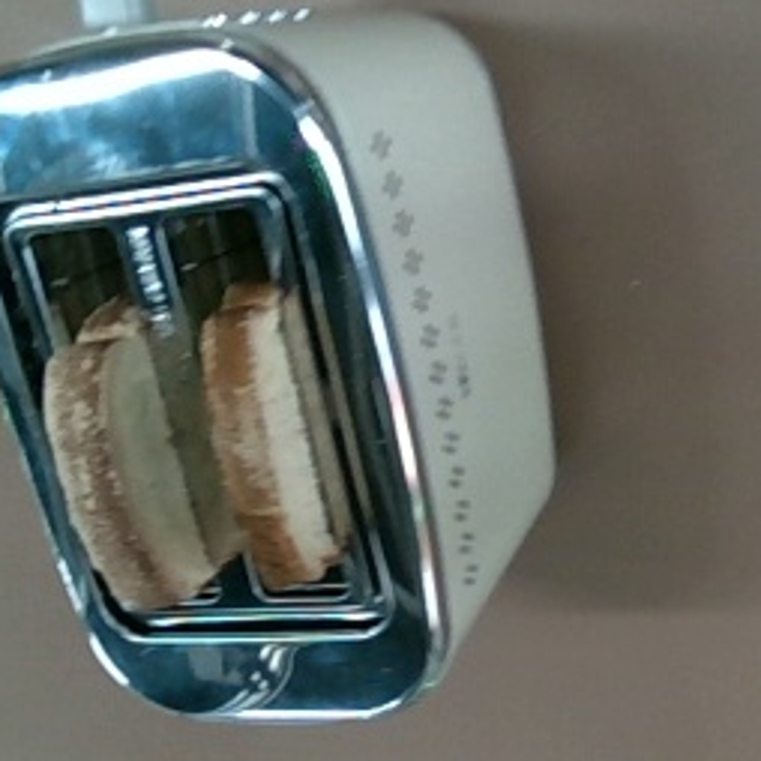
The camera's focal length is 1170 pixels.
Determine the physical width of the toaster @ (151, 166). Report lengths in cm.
21
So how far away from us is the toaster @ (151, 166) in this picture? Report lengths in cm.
36
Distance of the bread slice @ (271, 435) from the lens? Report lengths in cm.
35
